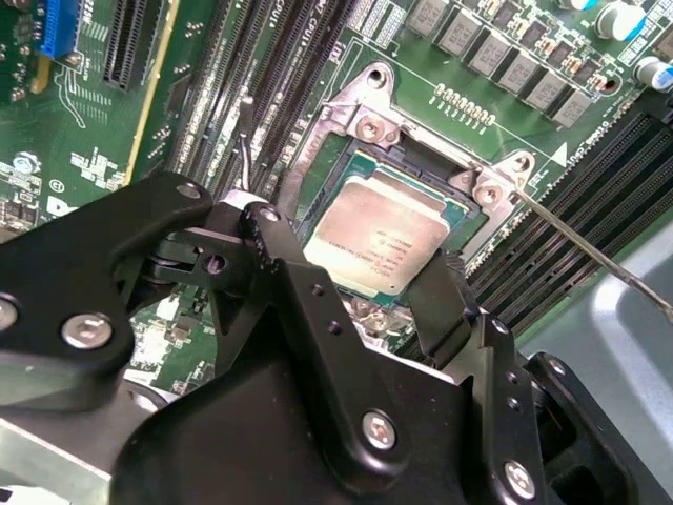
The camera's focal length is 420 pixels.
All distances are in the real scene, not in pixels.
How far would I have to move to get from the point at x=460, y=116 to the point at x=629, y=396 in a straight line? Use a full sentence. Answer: The distance of the point at x=460, y=116 from the point at x=629, y=396 is about 110 mm.
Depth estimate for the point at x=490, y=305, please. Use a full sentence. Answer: Measured from the camera, the point at x=490, y=305 is 174 mm away.
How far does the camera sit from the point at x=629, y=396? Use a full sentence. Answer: From where the picture was taken, the point at x=629, y=396 is about 140 mm away.
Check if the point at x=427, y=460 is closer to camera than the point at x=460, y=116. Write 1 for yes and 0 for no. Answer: 1
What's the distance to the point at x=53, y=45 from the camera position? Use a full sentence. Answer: Seen from the camera, the point at x=53, y=45 lies at a depth of 113 mm.
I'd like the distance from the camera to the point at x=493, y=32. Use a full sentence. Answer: Relative to the camera, the point at x=493, y=32 sits at a depth of 112 mm.
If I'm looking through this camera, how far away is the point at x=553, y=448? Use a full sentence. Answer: In camera coordinates, the point at x=553, y=448 has a depth of 98 mm.
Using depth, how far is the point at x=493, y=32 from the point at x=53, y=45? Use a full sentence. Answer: Between the point at x=493, y=32 and the point at x=53, y=45, the distance is 120 mm.
